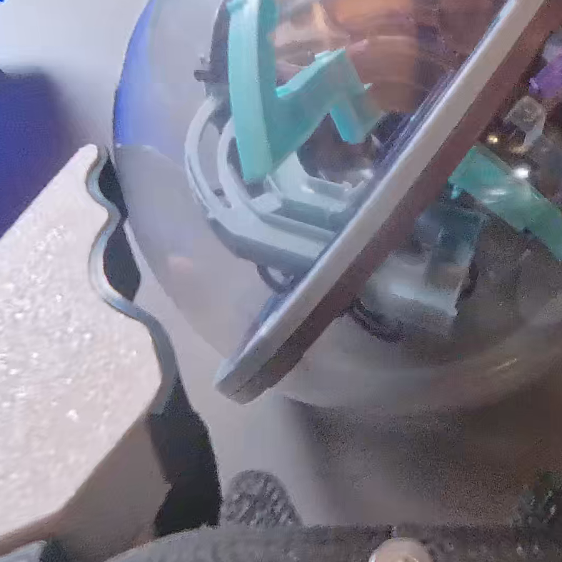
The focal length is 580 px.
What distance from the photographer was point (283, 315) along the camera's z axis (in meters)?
0.096

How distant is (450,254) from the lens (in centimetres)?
9.8

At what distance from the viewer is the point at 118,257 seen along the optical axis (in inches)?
4.22

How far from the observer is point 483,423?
19.8 cm

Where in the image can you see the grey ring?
(433, 126)

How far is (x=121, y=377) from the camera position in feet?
0.265

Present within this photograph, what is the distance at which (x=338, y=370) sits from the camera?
11.5 centimetres

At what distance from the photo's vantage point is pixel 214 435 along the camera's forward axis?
204 mm

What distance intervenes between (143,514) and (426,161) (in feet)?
0.186

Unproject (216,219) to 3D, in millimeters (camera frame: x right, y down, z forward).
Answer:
(-10, -12, 108)

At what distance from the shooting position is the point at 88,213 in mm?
109

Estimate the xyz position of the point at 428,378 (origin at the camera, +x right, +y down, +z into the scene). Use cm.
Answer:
(2.9, 1.8, 11.2)
